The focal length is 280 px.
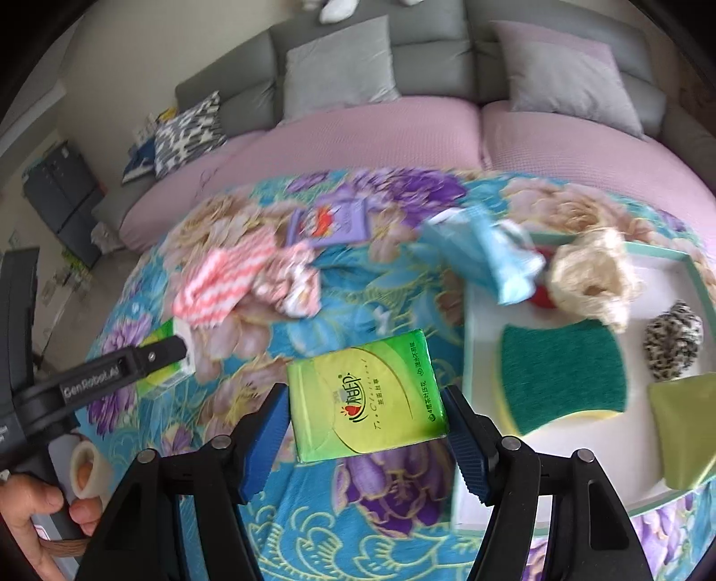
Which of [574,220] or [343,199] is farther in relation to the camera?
[343,199]

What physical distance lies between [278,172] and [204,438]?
0.494 m

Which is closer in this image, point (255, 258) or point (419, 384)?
point (419, 384)

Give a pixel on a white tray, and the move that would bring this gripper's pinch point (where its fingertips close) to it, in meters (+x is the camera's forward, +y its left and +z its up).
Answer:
[483, 313], offset (0.079, -0.097, 0.039)

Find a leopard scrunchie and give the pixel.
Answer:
[674,342]

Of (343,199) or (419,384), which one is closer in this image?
(419,384)

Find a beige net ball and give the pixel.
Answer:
(590, 277)

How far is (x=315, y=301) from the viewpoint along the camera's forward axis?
0.237 meters

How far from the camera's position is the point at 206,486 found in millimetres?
53

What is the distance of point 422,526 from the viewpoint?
0.138 meters

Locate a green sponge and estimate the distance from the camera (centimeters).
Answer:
(564, 371), 13.8 centimeters

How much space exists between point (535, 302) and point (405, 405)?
16.5 centimetres

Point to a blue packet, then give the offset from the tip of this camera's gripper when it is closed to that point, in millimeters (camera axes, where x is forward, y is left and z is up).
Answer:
(487,254), offset (33, -79, 76)

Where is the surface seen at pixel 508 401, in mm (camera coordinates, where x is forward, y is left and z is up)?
(143, -87, -51)

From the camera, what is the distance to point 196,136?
857 mm

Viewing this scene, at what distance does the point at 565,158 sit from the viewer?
317 millimetres

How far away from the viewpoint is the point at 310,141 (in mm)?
541

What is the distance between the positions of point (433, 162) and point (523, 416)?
1.298ft

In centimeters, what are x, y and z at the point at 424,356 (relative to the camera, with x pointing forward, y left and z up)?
(10.6, -2.4, -1.6)

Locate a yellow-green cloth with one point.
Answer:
(684, 429)

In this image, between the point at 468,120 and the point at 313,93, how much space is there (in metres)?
0.481

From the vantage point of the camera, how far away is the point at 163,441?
0.215 meters

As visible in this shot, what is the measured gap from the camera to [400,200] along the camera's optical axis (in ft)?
1.045
